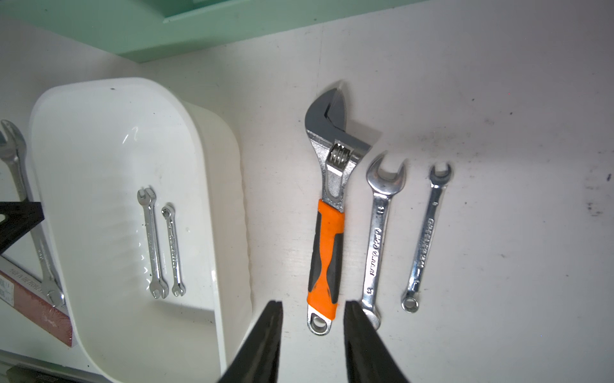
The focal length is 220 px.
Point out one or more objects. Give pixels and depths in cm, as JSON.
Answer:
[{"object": "smallest wrench", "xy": [173, 251], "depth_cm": 23.3}, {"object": "small open-end wrench", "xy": [152, 245], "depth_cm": 23.9}, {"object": "medium combination wrench", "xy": [377, 231], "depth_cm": 17.9}, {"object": "shorter combination wrench", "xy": [427, 238], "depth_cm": 17.2}, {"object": "adjustable wrench", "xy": [326, 238], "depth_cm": 17.9}]

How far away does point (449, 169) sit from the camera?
0.527 ft

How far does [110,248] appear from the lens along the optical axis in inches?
8.79

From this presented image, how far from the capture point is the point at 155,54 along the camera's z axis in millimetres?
193

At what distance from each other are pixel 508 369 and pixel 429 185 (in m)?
0.16

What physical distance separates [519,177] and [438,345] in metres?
0.14

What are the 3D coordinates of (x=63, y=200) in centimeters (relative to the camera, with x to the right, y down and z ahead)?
(-22.0, 0.8, 19.3)

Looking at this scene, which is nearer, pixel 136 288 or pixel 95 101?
pixel 95 101

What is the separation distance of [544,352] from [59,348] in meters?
0.59

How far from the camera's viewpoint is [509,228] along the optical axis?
15.8cm

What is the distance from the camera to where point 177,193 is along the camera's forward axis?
21.8cm

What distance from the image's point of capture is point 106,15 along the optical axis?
139mm

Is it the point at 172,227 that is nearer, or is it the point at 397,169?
the point at 397,169

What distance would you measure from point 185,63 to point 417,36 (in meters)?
0.19

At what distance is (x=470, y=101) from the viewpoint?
0.15 m

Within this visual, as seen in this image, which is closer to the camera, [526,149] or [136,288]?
[526,149]

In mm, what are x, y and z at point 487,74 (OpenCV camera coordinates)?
(122, -74, 145)

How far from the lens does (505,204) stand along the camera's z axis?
6.16 inches
